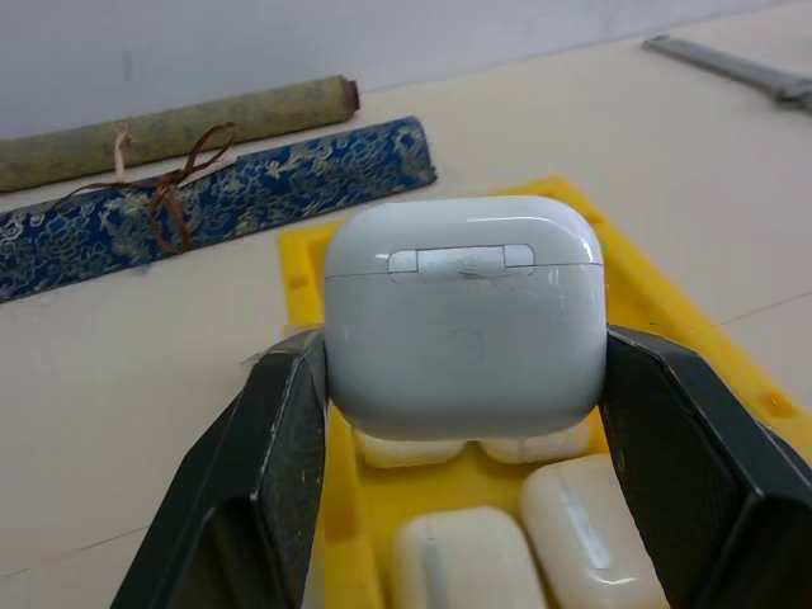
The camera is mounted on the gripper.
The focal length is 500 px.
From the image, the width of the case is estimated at 5 centimetres.
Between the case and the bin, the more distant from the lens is the bin.
